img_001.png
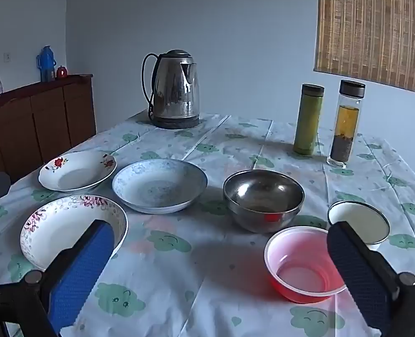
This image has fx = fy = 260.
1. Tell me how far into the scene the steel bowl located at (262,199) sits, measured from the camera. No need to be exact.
17 inches
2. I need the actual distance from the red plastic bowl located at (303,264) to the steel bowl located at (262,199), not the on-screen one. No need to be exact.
6 inches
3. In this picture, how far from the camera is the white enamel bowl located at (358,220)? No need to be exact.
15 inches
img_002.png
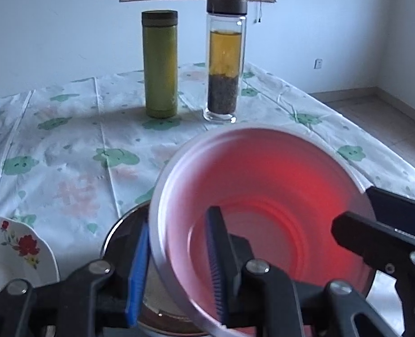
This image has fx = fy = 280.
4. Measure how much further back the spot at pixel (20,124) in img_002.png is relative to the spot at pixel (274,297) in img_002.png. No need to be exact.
14 inches
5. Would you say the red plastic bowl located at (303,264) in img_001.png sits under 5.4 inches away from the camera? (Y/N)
N
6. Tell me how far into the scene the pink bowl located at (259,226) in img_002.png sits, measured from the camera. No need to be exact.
7 inches
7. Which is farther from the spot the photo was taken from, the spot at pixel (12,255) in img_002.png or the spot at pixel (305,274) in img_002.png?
the spot at pixel (12,255) in img_002.png
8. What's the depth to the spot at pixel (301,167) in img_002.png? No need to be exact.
6 inches
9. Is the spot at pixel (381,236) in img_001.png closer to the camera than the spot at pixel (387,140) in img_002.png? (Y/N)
Y
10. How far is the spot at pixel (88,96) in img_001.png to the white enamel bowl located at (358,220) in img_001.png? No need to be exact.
106 inches
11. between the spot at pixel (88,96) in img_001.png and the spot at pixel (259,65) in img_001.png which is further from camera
the spot at pixel (88,96) in img_001.png
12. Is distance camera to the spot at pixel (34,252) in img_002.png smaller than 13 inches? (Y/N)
Y
